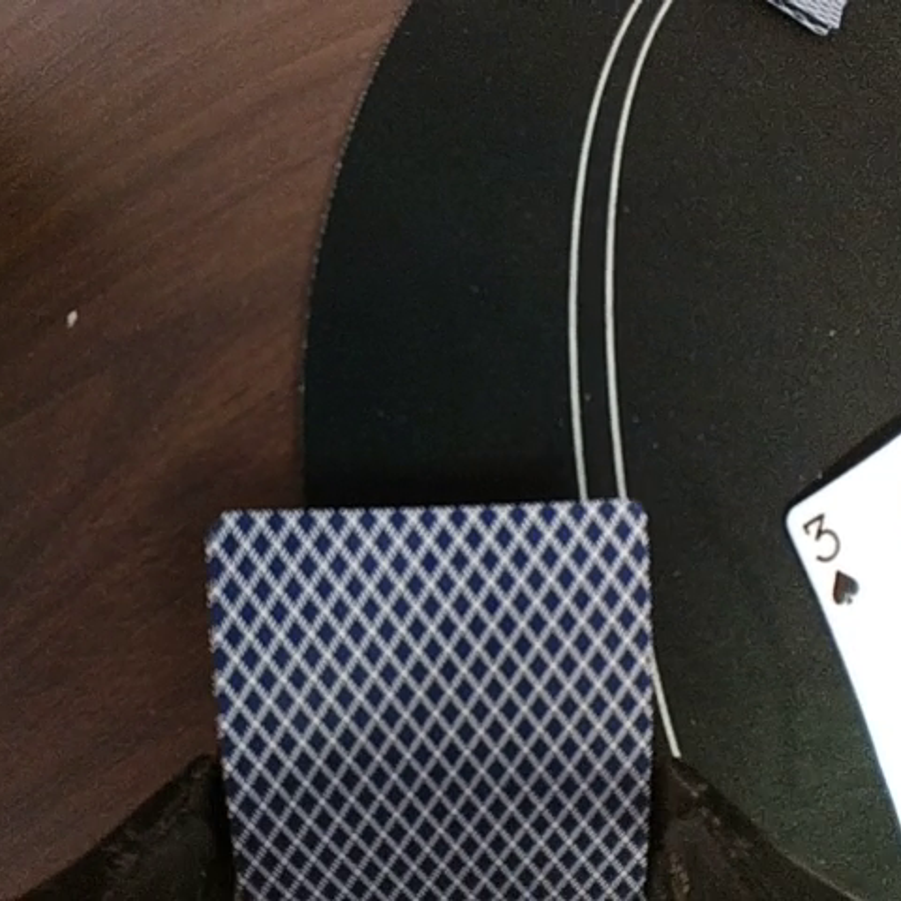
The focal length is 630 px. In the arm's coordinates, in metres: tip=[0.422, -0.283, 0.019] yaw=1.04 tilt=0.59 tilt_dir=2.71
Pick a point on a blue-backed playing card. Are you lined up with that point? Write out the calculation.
Blue-backed playing card: at (427, 695)
Where the gripper would land: (439, 797)
Gap right in the image ≈ 0.000 m
Gap up in the image ≈ 0.021 m
Image right, in the arm's axes = (cos(yaw), sin(yaw)) = (cos(1.04), sin(1.04)) = (0.506, 0.862)
Image up, in the arm's axes = (-sin(yaw), cos(yaw)) = (-0.862, 0.506)
Move = gap right × image right + gap up × image up = 0.000 × (0.506, 0.862) + 0.021 × (-0.862, 0.506) = (-0.018, 0.011) m
Goal = tip + move = (0.422, -0.283) + (-0.018, 0.011) = (0.404, -0.272) m
Distance to move = √((-0.018)² + 0.011²) = 0.021 m
Lined up (within 0.02 m)? 0.021 ≥ 0.02, so no
